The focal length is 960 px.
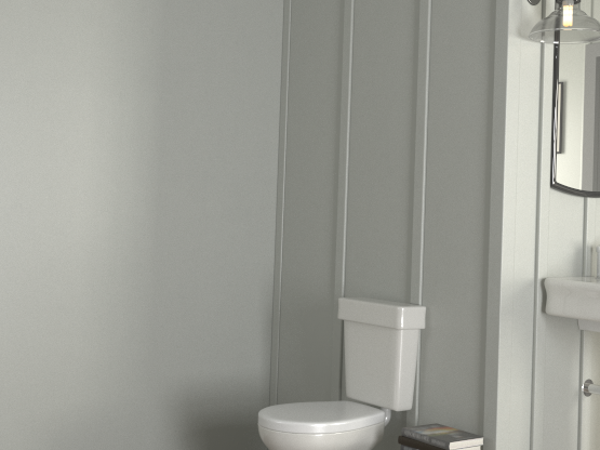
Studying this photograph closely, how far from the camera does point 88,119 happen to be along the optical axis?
334cm

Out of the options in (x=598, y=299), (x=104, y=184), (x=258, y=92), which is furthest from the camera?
(x=258, y=92)

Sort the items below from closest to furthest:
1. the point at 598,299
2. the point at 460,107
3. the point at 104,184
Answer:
the point at 598,299 → the point at 460,107 → the point at 104,184

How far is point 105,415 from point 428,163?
1449 mm

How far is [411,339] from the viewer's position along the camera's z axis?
10.3ft

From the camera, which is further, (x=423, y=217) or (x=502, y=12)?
(x=423, y=217)

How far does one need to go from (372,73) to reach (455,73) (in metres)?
0.41

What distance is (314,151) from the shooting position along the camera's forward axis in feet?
12.1

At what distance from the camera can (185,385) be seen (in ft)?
11.9

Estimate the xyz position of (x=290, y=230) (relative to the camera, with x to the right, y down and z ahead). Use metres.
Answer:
(-0.04, 0.02, 3.79)

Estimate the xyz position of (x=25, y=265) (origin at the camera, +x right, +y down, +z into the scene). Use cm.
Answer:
(-93, 14, 323)

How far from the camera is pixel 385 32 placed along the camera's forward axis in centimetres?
336

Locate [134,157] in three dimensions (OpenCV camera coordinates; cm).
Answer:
(-60, -25, 346)

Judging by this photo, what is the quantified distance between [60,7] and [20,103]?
0.37 m

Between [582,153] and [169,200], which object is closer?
[582,153]

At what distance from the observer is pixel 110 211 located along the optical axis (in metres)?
3.41

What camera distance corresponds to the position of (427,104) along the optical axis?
319 centimetres

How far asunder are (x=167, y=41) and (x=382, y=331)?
4.37ft

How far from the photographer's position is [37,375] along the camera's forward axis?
3.27 m

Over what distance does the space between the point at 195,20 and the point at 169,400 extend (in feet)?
4.70

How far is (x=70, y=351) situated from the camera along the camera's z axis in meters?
3.34

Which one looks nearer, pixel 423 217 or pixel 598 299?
pixel 598 299

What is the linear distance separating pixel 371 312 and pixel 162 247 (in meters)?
0.85
